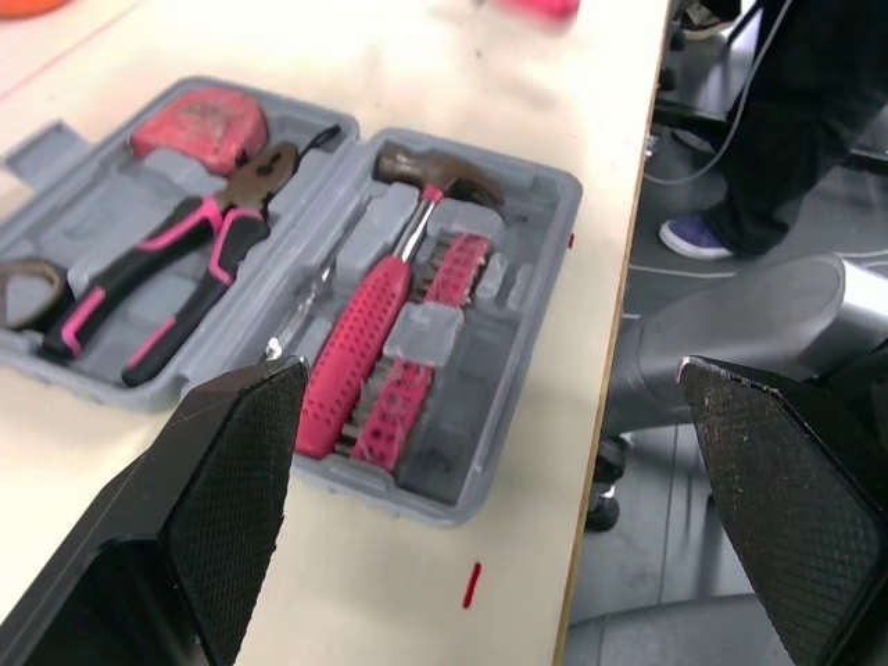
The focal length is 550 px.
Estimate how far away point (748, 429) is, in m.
0.082
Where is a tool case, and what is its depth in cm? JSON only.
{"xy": [555, 208], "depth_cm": 29.3}
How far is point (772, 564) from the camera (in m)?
0.075
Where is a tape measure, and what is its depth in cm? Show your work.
Location: (203, 122)
Opposite edges: (155, 115), (265, 142)
Apparent size = √((265 − 155)² + (142 − 115)²) = 113 px
Actual size ≈ 6.1 cm
Depth = focal length × actual size ÷ apparent size = 550 × 6.1 ÷ 113 = 29.7 cm
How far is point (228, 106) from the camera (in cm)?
30.9
